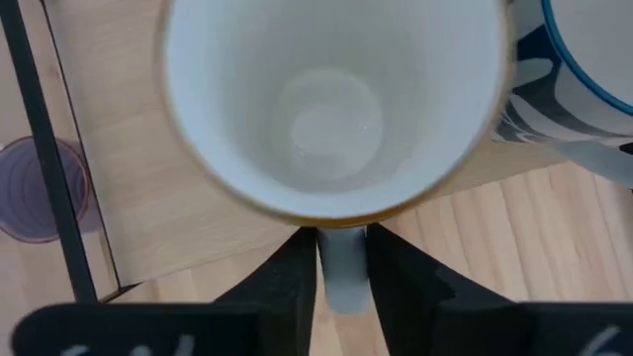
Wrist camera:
A rope from the camera is just long enough to reach the handle @ (x=341, y=241). Would it reach the ribbed lavender mug @ (x=27, y=219) too?
1: no 2: yes
=> 1
Slicing the image top to bottom at a point between the ribbed lavender mug @ (x=27, y=219) and the handle @ (x=341, y=241), would the ribbed lavender mug @ (x=27, y=219) be in the left or right half?
1: right 2: left
=> 2
For an observer way out past the ribbed lavender mug @ (x=27, y=219) and the handle @ (x=341, y=241), facing the camera, which would be the background object, the ribbed lavender mug @ (x=27, y=219) or the handle @ (x=341, y=241)?
1: the handle 2: the ribbed lavender mug
=> 1
The ribbed lavender mug @ (x=27, y=219) would vanish from the frame earliest under a pan in which direction, right or left?
1: right 2: left
=> 1
